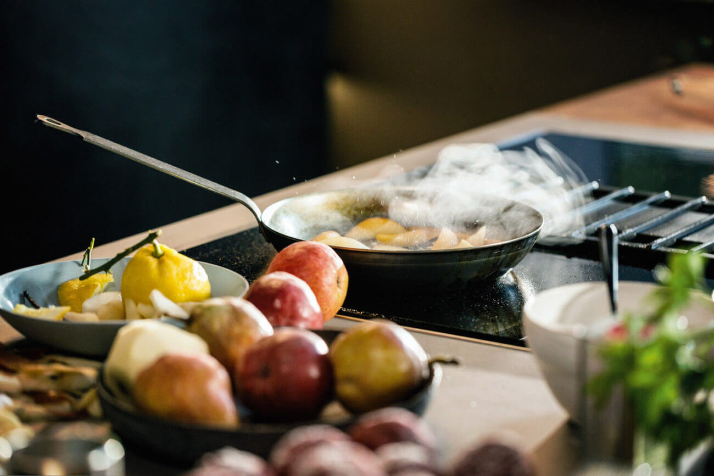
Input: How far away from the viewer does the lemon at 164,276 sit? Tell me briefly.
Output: About 112.7 centimetres.
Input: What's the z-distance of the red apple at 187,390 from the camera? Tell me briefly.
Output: It's 90.2 centimetres away.
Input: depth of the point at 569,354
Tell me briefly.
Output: 92.7 centimetres.
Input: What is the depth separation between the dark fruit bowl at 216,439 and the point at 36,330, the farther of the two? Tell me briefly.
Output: 20.2 centimetres more distance.
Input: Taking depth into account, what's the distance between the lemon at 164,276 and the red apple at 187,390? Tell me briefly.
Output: Estimated: 24.2 centimetres.
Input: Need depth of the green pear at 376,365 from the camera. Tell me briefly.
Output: It's roughly 93.6 centimetres from the lens.
